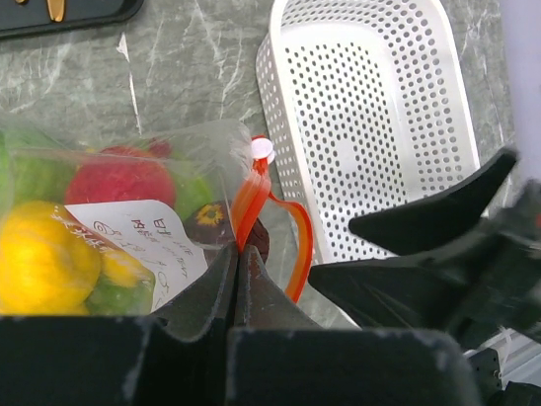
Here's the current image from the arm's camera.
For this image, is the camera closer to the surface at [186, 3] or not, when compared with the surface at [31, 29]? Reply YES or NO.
NO
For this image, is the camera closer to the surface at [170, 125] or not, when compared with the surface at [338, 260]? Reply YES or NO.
YES
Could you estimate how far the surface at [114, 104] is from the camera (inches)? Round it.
~14 inches
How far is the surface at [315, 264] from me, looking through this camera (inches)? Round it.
~14 inches
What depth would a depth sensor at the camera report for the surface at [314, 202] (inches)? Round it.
~14 inches
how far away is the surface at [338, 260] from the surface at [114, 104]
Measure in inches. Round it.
~12 inches
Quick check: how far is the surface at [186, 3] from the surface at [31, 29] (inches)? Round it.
~6 inches
